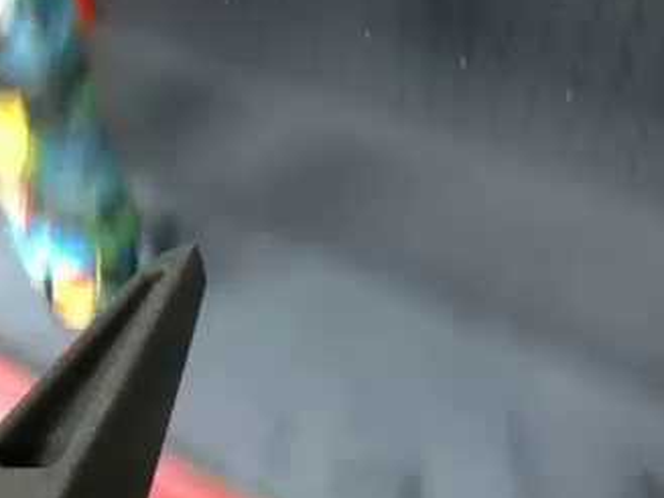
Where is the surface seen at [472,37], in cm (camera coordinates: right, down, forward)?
(9.3, -13.9, 43.9)

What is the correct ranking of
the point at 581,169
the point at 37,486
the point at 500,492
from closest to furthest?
the point at 37,486 → the point at 500,492 → the point at 581,169

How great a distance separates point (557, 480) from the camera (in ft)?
1.04

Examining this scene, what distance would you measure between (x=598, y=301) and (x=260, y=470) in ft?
0.74

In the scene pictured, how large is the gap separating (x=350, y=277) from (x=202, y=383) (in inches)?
4.32

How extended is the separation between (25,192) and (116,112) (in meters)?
0.25

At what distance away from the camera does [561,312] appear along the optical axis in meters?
0.39

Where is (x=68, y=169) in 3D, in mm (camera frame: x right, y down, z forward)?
(-115, -34, 313)

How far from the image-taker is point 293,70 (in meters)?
0.54

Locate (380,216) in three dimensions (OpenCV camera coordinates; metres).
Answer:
(0.034, -0.022, 0.454)

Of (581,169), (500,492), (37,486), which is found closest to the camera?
(37,486)

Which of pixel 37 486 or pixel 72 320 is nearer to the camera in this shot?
pixel 37 486

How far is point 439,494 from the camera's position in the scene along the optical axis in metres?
0.32

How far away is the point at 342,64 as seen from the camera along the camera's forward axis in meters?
0.51

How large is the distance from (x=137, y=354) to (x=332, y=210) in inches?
14.44

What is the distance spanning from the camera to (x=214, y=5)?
533 mm

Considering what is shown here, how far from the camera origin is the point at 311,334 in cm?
38.6

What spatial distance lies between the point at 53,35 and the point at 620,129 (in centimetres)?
32.8

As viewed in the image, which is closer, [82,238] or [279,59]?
[82,238]

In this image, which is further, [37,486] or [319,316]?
[319,316]

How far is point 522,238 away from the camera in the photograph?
17.29 inches

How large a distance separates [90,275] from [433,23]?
268 millimetres

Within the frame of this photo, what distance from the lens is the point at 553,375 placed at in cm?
36.1
